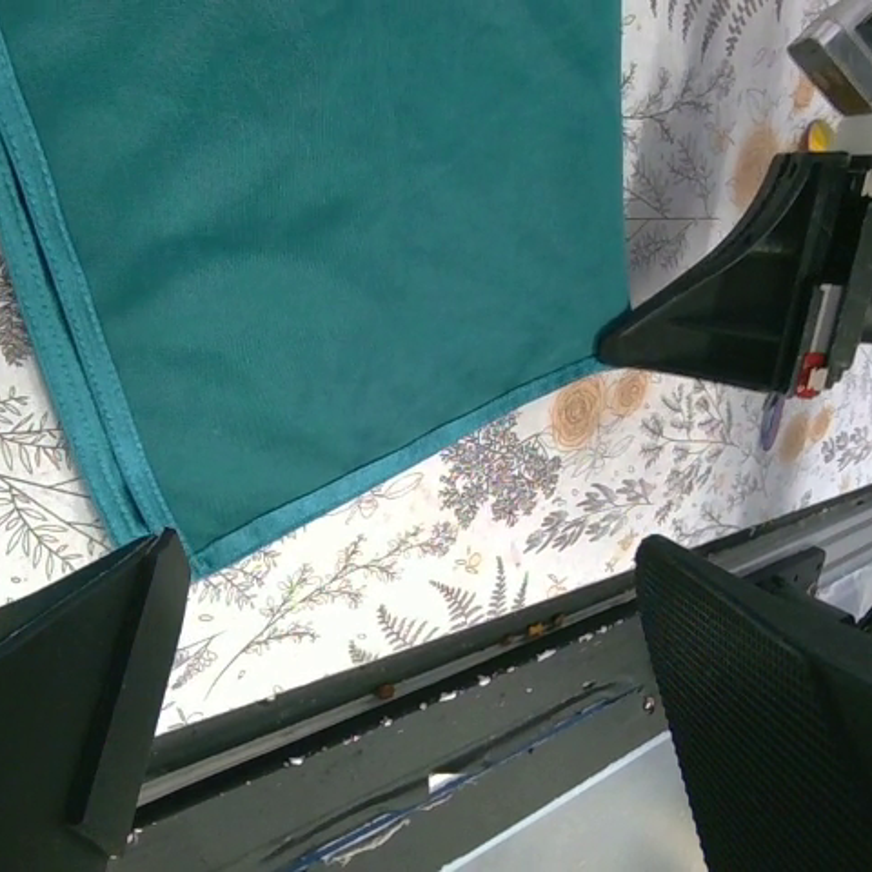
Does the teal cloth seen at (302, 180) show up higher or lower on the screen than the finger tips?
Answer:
higher
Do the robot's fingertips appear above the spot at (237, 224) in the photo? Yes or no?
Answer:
no
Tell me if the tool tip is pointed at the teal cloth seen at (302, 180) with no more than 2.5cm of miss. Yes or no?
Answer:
no
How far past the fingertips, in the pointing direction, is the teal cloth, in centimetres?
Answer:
14.8
